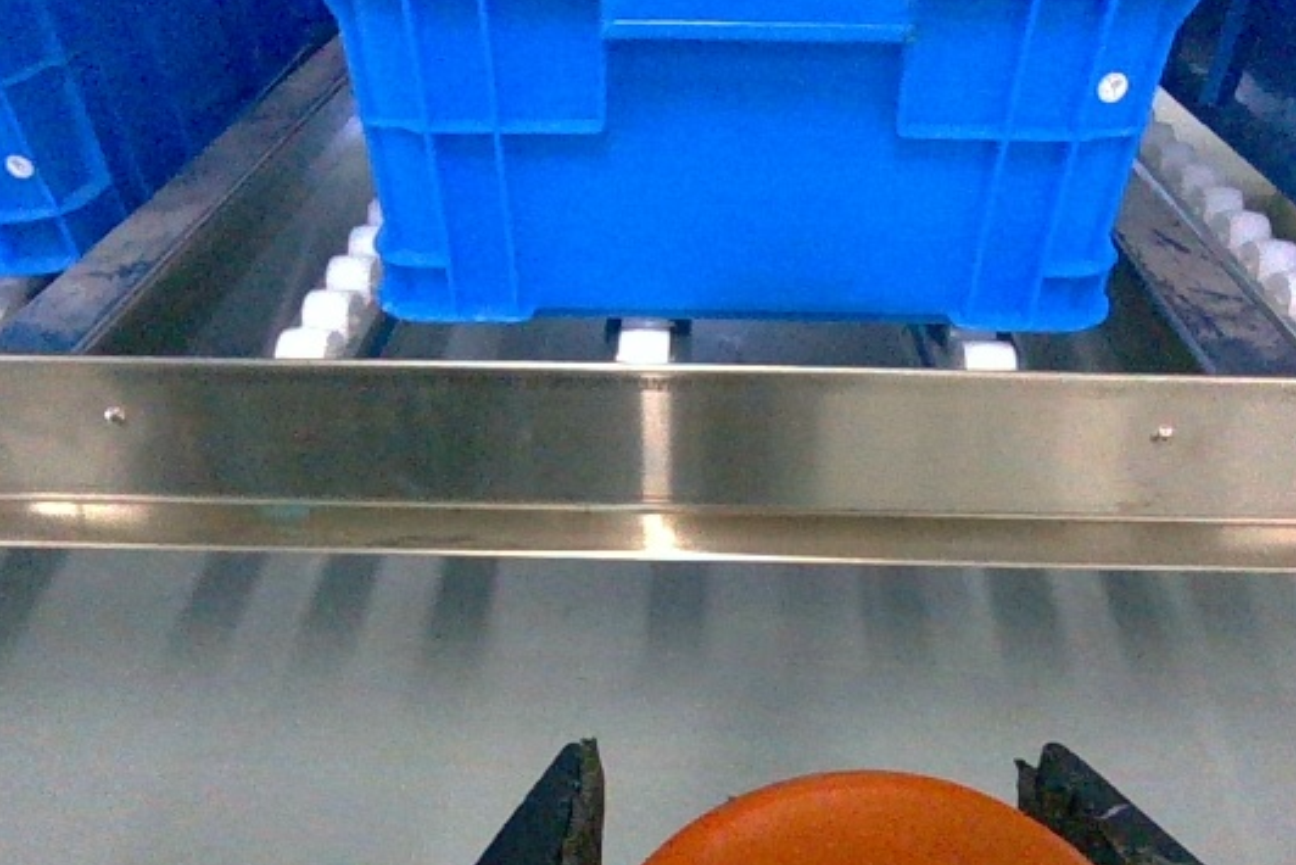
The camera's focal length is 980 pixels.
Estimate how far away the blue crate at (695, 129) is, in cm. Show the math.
True span ≈ 28.5 cm
Endpoints: (366, 129), (1143, 129)
Span in the image = 1143 - 366 = 777 px
Distance from the camera = focal length × true span / span in the image = 980 × 28.5 / 777 = 35.9 cm
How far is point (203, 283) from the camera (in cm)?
45.7
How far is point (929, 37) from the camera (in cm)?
32.3
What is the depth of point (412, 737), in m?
0.702
